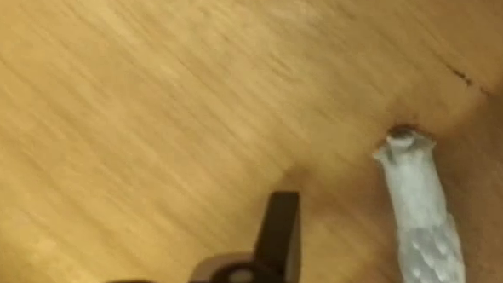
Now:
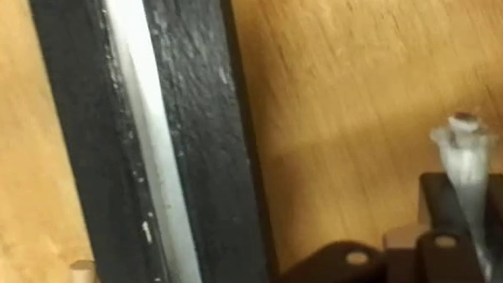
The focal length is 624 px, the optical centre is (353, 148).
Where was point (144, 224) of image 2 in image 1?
out of view
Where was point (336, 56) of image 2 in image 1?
out of view
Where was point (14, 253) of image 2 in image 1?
out of view
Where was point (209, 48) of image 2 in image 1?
out of view
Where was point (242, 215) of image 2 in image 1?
out of view
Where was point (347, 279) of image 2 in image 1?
on the gripper
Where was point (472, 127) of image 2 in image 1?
moved
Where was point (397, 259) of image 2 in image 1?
on the gripper
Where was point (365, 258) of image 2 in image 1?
on the gripper
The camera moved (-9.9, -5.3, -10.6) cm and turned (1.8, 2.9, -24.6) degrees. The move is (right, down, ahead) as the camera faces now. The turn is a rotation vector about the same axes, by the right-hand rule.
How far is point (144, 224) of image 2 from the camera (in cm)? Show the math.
In image 1: out of view, so can't triangulate
Depth by eye ~ 23.2 cm
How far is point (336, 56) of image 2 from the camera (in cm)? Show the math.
In image 1: out of view, so can't triangulate
Depth by eye ~ 26.8 cm
